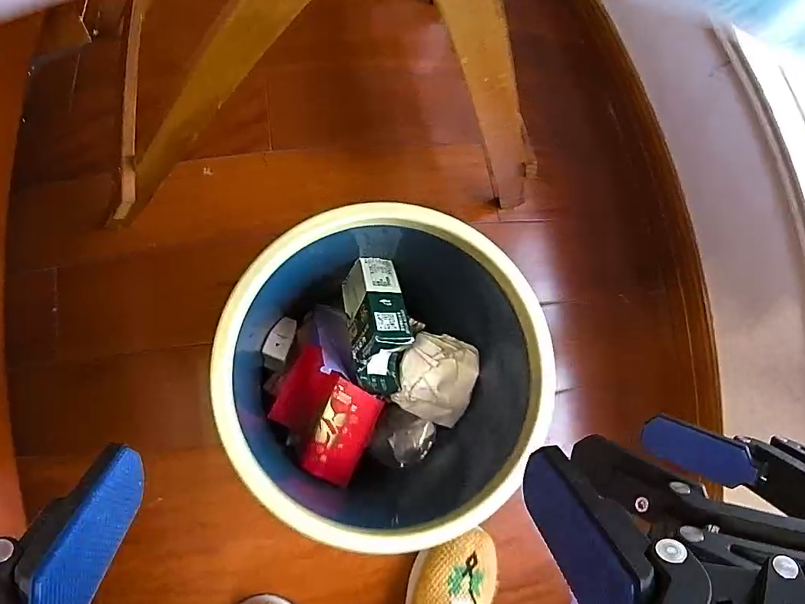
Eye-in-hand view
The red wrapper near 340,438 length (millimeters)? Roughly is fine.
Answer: 88 millimeters
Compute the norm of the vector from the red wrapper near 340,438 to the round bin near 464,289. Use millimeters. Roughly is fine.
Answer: 165 millimeters
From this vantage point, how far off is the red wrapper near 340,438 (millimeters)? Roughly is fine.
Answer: 403 millimeters
